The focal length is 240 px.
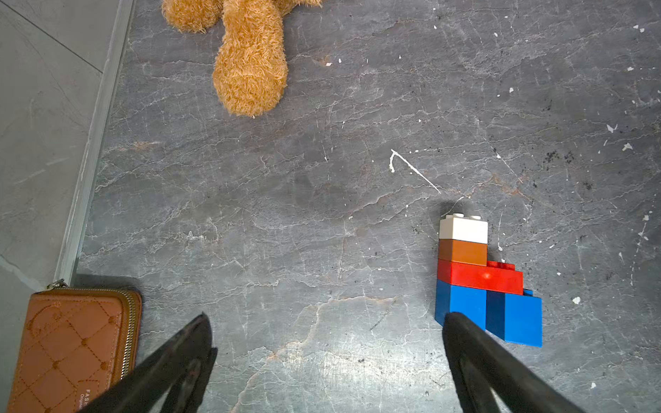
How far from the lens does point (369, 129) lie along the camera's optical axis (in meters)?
0.271

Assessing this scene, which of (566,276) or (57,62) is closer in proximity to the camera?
(566,276)

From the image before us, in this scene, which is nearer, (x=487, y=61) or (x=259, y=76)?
(x=259, y=76)

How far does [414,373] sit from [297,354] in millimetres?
118

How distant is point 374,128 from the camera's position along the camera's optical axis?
270mm

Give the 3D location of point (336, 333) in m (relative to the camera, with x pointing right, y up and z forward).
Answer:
(0.006, -0.121, 0.246)

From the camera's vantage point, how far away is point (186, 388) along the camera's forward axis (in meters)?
0.084

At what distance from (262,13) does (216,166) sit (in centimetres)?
15.8

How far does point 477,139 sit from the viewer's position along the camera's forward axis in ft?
0.865

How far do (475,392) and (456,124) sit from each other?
25.5 centimetres

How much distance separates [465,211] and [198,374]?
0.260 metres

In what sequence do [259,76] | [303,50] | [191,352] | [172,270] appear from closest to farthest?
[191,352]
[259,76]
[172,270]
[303,50]

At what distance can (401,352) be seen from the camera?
24.1 cm

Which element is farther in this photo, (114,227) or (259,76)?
(114,227)

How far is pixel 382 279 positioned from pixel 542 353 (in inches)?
6.50

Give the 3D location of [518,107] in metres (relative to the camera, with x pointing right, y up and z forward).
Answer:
(0.214, 0.106, 0.266)

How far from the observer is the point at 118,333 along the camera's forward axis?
0.230m

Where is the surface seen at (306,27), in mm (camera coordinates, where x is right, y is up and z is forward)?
(-31, 210, 290)

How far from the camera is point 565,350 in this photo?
0.771 feet

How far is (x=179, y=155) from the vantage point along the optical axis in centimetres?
27.7

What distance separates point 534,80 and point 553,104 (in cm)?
3.3

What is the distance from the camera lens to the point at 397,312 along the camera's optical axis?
0.246 metres

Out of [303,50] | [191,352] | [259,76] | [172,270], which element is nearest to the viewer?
[191,352]
